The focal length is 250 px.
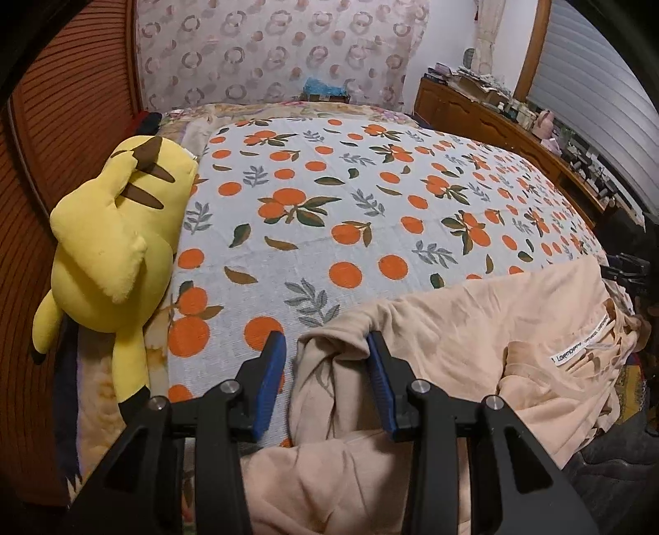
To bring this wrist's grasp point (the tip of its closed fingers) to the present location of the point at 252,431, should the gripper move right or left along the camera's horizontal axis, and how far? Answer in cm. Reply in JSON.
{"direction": "left", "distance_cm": 2.1}

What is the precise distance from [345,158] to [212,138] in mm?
168

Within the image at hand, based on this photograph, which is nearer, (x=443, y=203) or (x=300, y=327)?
(x=300, y=327)

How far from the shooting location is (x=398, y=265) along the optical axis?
0.558ft

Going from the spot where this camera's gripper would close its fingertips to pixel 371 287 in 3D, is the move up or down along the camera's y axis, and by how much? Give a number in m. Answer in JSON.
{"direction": "up", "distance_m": 0.026}

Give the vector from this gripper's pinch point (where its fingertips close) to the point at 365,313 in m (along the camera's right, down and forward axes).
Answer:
(0.020, -0.015, -0.004)

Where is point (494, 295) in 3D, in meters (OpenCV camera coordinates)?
(0.120, 0.016, 0.153)

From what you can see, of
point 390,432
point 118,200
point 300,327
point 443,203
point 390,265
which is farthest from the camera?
point 118,200

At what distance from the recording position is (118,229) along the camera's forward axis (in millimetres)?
254

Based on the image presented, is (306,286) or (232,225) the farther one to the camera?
(232,225)

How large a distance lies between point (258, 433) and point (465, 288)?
14.9cm

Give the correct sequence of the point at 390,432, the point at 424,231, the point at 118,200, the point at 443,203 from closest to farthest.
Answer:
the point at 390,432 < the point at 424,231 < the point at 443,203 < the point at 118,200

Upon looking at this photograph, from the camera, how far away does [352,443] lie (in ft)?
0.271

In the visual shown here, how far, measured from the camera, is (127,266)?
10.02 inches

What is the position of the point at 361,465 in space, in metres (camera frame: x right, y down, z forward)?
(0.013, 0.072, 0.074)

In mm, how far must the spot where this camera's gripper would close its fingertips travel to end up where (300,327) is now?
16

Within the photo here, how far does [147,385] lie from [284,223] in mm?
341

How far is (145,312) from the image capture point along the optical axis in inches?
13.15

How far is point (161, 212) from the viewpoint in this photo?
0.366 metres

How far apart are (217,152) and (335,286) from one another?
206 millimetres

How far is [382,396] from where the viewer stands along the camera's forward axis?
0.080 metres

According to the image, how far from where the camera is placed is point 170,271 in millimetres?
399

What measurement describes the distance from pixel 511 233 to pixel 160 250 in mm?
507

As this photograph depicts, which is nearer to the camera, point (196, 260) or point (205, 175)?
point (196, 260)

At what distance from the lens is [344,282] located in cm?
15.7

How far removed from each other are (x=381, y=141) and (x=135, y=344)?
1.537 ft

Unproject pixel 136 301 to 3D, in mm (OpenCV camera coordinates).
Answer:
(-292, 42, 307)
